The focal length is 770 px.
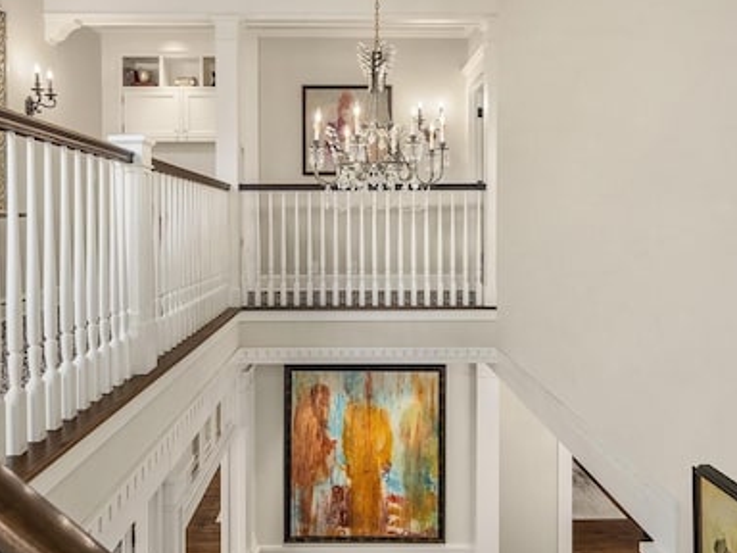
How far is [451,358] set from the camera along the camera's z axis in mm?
5600

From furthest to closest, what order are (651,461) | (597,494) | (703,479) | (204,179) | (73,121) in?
(597,494)
(73,121)
(204,179)
(651,461)
(703,479)

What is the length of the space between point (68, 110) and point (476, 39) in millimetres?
3502

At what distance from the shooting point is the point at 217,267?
498cm

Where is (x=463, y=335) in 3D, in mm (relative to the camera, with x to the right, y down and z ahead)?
(695, 432, 5651)

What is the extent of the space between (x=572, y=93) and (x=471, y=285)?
234 cm

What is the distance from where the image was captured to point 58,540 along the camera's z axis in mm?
697

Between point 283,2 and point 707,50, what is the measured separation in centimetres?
407

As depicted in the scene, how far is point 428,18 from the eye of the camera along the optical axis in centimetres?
577

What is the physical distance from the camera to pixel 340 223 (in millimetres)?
6902

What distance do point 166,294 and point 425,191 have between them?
8.90 ft

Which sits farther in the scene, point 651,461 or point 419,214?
point 419,214

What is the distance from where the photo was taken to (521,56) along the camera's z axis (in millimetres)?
4797

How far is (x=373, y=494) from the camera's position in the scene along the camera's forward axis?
22.8 feet

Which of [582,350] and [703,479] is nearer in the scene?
[703,479]

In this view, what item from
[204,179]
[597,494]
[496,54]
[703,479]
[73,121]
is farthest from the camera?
[597,494]

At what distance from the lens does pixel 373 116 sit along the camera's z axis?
3.97 metres

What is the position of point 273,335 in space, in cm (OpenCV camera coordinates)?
(-70, 43, 564)

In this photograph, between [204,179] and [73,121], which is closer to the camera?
[204,179]

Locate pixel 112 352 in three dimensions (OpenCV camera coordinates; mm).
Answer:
(-881, 262, 2634)

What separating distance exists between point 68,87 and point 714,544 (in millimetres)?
6162

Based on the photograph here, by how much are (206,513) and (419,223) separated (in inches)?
207

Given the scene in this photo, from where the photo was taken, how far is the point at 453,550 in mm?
6928
